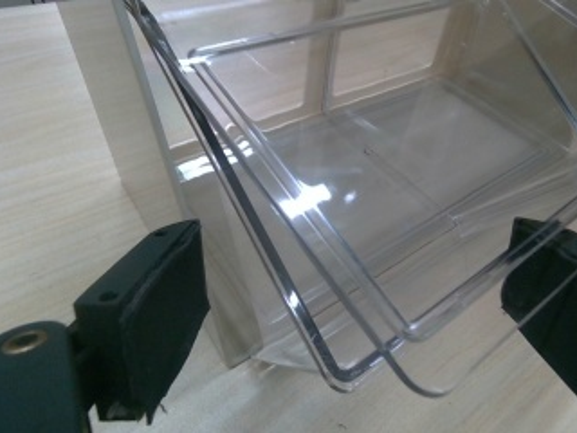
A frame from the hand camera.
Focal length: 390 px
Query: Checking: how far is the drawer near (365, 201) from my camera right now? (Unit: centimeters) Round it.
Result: 22cm
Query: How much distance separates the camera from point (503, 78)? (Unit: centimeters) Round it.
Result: 28cm
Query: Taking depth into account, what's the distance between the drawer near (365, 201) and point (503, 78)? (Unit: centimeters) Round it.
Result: 16cm
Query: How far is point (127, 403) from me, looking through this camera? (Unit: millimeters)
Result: 70mm
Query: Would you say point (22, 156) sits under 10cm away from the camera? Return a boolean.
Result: false
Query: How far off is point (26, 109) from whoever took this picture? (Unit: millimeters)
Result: 261mm
